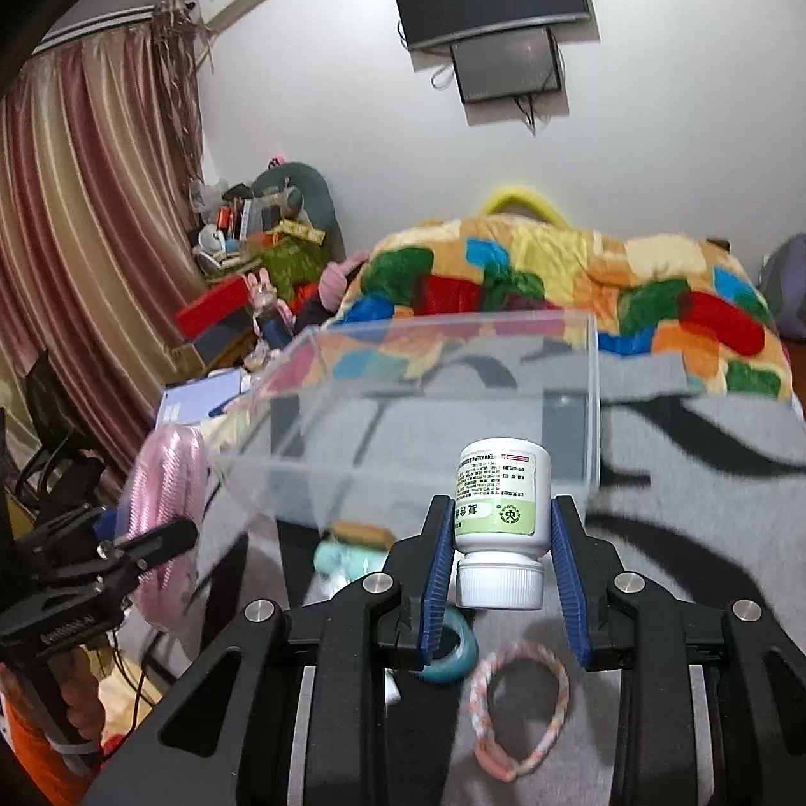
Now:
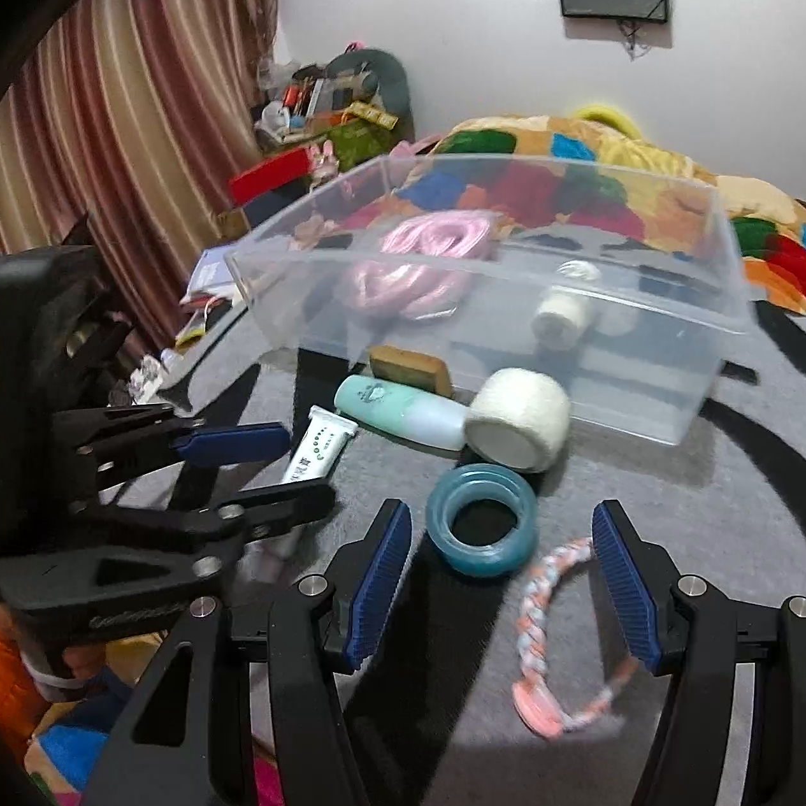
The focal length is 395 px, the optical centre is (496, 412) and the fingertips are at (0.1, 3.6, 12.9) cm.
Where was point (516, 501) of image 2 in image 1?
[457, 626]
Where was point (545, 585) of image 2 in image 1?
[483, 681]
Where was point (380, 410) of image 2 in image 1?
[348, 571]
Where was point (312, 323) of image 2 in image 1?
[280, 493]
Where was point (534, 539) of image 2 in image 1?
[473, 652]
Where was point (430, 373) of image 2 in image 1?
[378, 537]
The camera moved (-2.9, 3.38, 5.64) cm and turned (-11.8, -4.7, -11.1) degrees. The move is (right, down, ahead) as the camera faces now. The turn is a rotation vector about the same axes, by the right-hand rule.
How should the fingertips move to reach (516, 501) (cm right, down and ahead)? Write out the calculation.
Same point in image 1: (457, 626)
Lens distortion: too large to triangulate
Depth ≈ 13.8 cm
Right of the camera = (x - centre x) · depth / focal length = (516 - 496) · 13.8 / 395 = 0.7 cm
Down from the camera = (y - centre y) · depth / focal length = (501 - 412) · 13.8 / 395 = 3.1 cm
From the fingertips = (right, down, depth) - fingertips = (0.7, 3.1, 13.8) - (0.1, 3.6, 12.9) = (0.6, -0.5, 0.9) cm
Between the fingers? maybe
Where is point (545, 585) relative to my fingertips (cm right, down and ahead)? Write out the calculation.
Same point in image 1: (483, 681)
Lens distortion: too large to triangulate
Depth ≈ 11.7 cm
Right of the camera ≈ 1.5 cm
Down from the camera ≈ 5.5 cm
From the fingertips = (right, down, depth) - fingertips = (1.5, 5.5, 11.7) - (0.1, 3.6, 12.9) = (1.4, 1.9, -1.2) cm
Between the fingers? maybe
